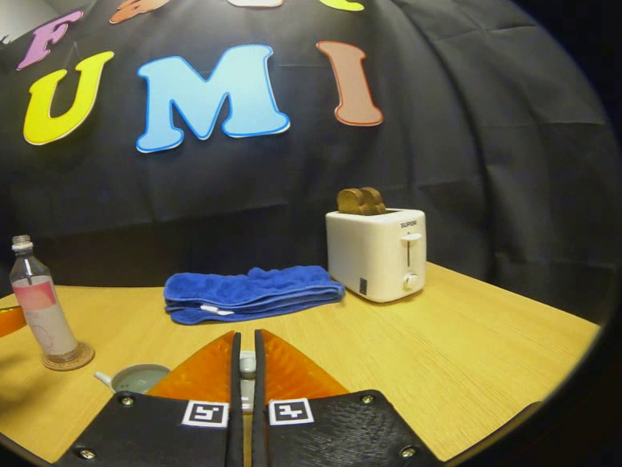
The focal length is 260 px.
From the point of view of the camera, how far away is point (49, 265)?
442mm

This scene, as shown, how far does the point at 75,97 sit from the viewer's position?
15.38 inches

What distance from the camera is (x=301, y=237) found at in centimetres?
64.2

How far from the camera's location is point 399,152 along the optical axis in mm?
698

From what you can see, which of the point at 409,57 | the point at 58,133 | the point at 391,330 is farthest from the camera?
the point at 409,57

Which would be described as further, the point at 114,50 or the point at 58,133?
the point at 114,50

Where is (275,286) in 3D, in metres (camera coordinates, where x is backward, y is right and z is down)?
(-0.480, -0.066, 0.117)

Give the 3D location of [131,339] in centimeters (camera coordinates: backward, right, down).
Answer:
(-28.9, -26.0, 19.3)

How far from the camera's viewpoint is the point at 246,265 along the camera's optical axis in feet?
2.016

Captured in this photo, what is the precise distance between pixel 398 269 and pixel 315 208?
1.004ft

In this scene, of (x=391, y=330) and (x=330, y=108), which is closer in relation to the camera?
(x=391, y=330)

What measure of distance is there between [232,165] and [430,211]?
56.3 centimetres

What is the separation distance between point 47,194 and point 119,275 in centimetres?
35.6

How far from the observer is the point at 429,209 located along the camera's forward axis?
0.690 meters

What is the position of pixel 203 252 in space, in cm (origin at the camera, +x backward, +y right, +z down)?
(-58.0, -25.9, 5.4)

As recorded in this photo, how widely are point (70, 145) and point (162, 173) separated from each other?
0.324 meters

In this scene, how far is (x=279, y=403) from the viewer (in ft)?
0.224

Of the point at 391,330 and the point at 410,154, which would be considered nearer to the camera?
the point at 391,330

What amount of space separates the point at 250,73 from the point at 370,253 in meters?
0.592

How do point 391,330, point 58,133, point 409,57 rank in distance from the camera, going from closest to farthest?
point 391,330, point 58,133, point 409,57

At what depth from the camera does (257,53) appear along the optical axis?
1.815ft

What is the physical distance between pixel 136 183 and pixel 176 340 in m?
0.448

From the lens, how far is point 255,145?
579mm
